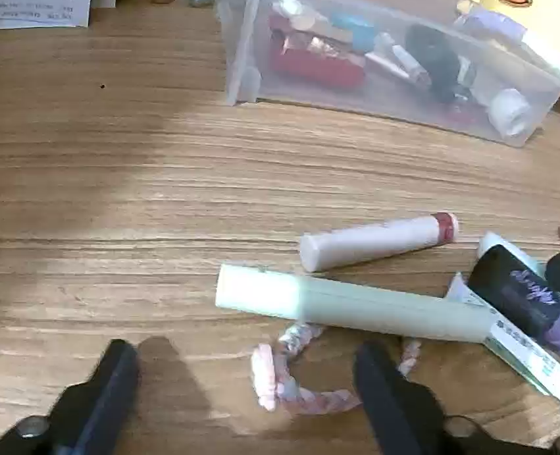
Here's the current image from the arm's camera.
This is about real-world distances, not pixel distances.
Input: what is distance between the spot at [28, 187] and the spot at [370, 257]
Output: 6.0 inches
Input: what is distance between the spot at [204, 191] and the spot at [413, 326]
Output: 4.1 inches
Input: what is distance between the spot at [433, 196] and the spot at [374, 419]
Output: 6.1 inches
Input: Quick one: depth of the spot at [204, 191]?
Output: 7.0 inches
